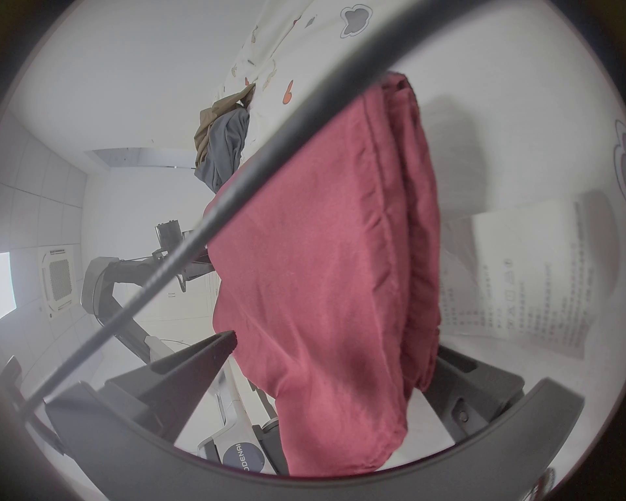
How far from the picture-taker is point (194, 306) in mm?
2245

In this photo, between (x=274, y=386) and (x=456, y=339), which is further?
(x=274, y=386)

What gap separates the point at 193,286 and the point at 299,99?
9.384 ft

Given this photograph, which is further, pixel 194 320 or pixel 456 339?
pixel 194 320

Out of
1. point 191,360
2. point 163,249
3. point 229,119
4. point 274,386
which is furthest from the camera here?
point 229,119

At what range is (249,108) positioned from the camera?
430 mm

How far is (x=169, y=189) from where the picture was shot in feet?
7.808

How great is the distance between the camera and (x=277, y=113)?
218 millimetres

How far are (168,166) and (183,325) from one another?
2.811 metres

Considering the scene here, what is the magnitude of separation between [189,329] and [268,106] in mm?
3097

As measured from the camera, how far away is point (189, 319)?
2.193m

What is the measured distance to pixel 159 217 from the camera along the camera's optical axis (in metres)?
2.311

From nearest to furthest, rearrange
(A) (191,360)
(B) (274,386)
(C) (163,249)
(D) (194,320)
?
(A) (191,360) < (B) (274,386) < (C) (163,249) < (D) (194,320)

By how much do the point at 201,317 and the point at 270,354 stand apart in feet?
9.658

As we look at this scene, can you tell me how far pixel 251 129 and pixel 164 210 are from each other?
3185mm

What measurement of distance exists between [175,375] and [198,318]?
3034 millimetres

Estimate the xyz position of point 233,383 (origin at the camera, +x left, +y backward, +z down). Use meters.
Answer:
(0.213, -0.355, 0.355)

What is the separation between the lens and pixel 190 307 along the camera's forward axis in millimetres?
2203

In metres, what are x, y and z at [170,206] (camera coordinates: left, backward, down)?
(2.539, -2.416, -0.792)

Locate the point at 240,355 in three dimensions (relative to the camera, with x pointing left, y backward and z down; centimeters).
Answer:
(7.9, -15.9, 11.4)

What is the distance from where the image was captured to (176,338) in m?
2.047

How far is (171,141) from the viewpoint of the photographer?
4.628 ft

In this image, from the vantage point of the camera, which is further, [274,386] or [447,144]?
[274,386]
